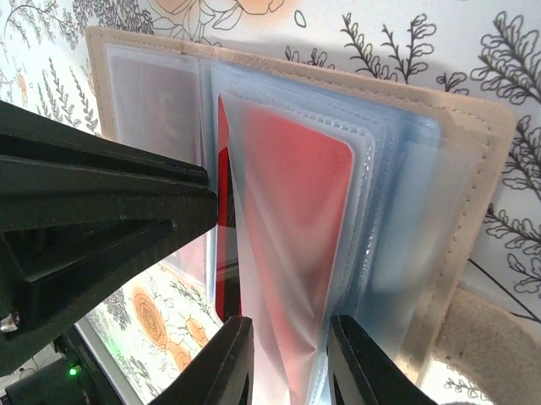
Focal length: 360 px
**Question:** What's the spatial distance between the spot at <283, 350> and the spot at <536, 383>? Answer in inches. Tell me briefly.
**Answer:** approx 2.5 inches

**Question:** Along the viewing direction, how far away is the spot at <283, 350>? Answer in inches. Tell me briefly.
**Answer:** About 4.3 inches from the camera.

**Question:** From the spot at <2, 380>, how far is the spot at <366, 77>? Answer in inches. Tell me briefly.
**Answer:** approx 16.1 inches

**Question:** Estimate depth: the spot at <140, 17>. Answer in inches. Tell me briefly.
**Answer:** Roughly 5.4 inches.

**Question:** Compared to the spot at <366, 77>, how much farther from the lens is the spot at <2, 380>? Answer in inches. Tell me briefly.
**Answer:** By about 9.9 inches.

